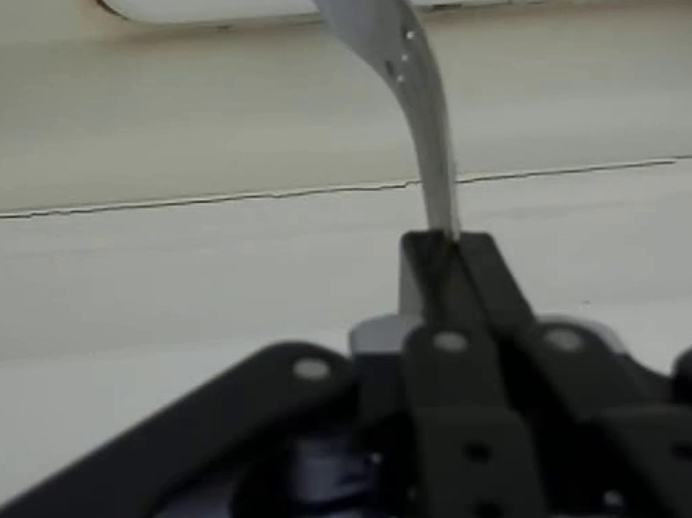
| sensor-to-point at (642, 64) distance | 17.6 in |
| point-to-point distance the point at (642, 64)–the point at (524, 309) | 13.2 in |
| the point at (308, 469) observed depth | 4.8 in |
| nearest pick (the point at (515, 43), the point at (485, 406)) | the point at (485, 406) |
